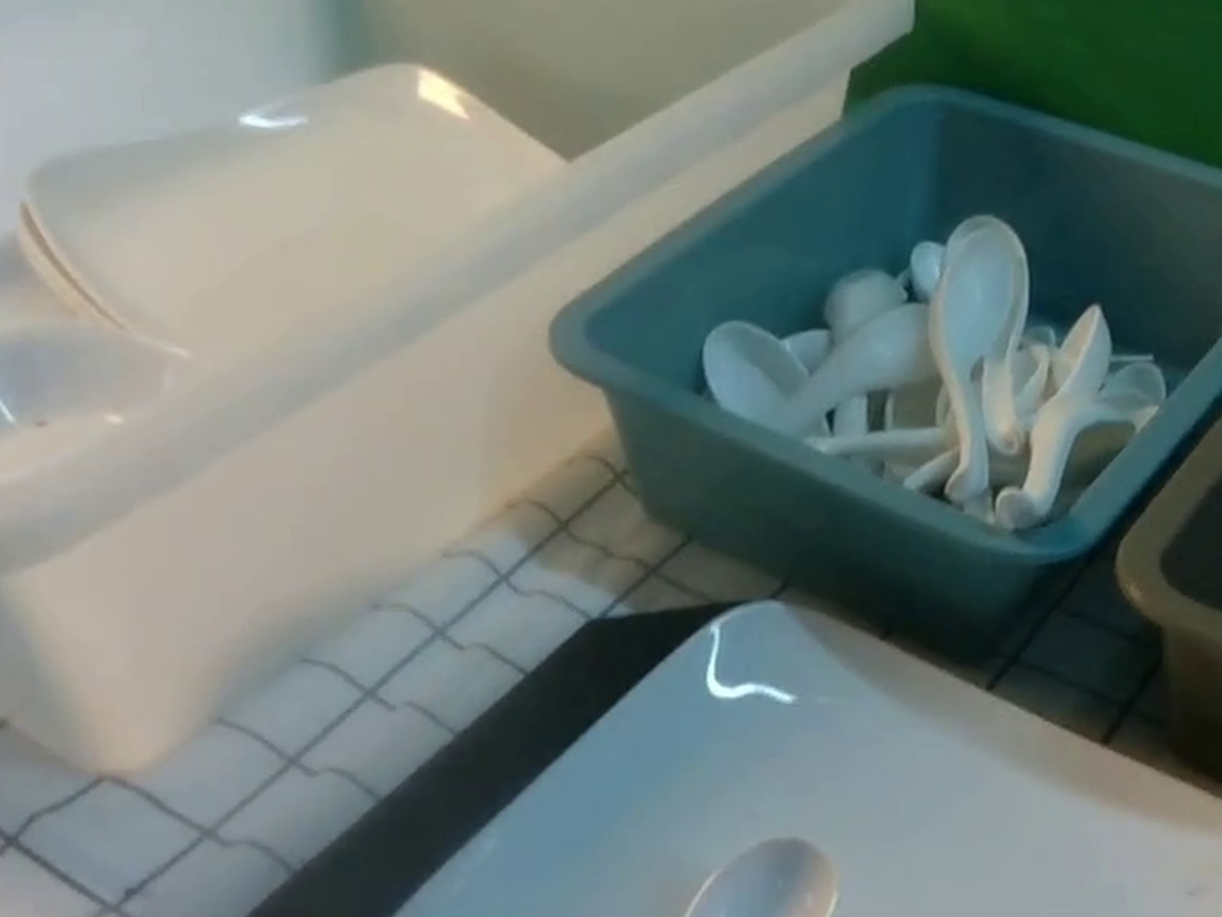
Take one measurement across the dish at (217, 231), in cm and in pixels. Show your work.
Real size ≈ 24.2 cm
Edges: (63, 279), (539, 143)
Size in pixels = √((539 - 63)² + (279 - 143)²) = 495 px
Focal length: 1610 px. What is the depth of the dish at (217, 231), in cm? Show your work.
Distance = focal length · real size / size in pixels = 1610 · 24.2 / 495 = 78.7 cm
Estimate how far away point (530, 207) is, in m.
0.58
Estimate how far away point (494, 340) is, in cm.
60.5
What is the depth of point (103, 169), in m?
0.78
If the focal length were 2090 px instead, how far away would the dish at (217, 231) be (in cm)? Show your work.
Distance = focal length · real size / size in pixels = 2090 · 24.2 / 495 = 102.2 cm
